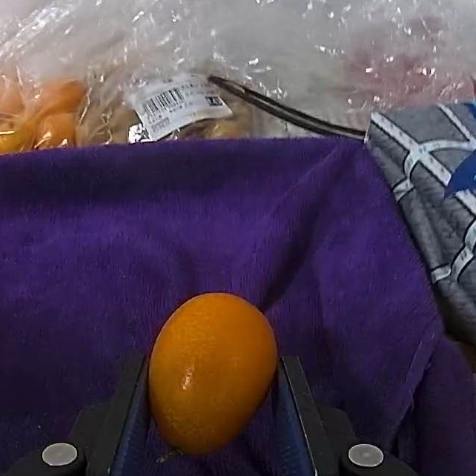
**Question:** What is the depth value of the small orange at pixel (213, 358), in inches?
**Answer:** approx. 4.0 in

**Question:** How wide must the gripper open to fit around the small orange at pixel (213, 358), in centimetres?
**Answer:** approx. 2.9 cm

